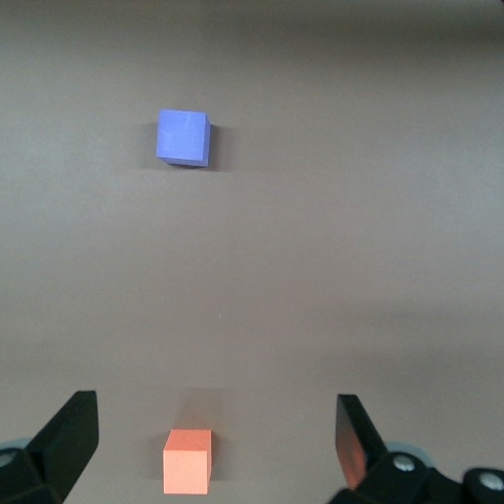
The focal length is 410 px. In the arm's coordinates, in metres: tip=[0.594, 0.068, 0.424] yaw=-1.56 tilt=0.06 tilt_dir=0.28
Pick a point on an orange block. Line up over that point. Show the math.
Orange block: pixel (187, 452)
Spot straight below the gripper: (241, 277)
Gap right in the picture ≈ -0.078 m
Gap up in the picture ≈ -0.233 m
Picture right, in the arm's axes = (cos(yaw), sin(yaw)) = (cos(-1.56), sin(-1.56)) = (0.011, -1.000)
Picture up, in the arm's axes = (-sin(yaw), cos(yaw)) = (1.000, 0.011)
Move = gap right · picture right + gap up · picture up = -0.078 · (0.011, -1.000) + (-0.233) · (1.000, 0.011) = (-0.234, 0.075) m
Target = tip + move = (0.594, 0.068) + (-0.234, 0.075) = (0.360, 0.143) m
Distance to move = √((-0.234)² + 0.075²) = 0.246 m
Lined up before the move (within 0.02 m)? 0.246 ≥ 0.02, so no
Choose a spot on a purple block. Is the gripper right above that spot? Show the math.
Purple block: pixel (183, 144)
Spot straight below the gripper: (241, 277)
Gap right in the picture ≈ -0.071 m
Gap up in the picture ≈ 0.179 m
Picture right, in the arm's axes = (cos(yaw), sin(yaw)) = (cos(-1.56), sin(-1.56)) = (0.011, -1.000)
Picture up, in the arm's axes = (-sin(yaw), cos(yaw)) = (1.000, 0.011)
Move = gap right · picture right + gap up · picture up = -0.071 · (0.011, -1.000) + 0.179 · (1.000, 0.011) = (0.178, 0.073) m
Target = tip + move = (0.594, 0.068) + (0.178, 0.073) = (0.772, 0.141) m
Distance to move = √(0.178² + 0.073²) = 0.192 m
Lined up (within 0.02 m)? 0.192 ≥ 0.02, so no
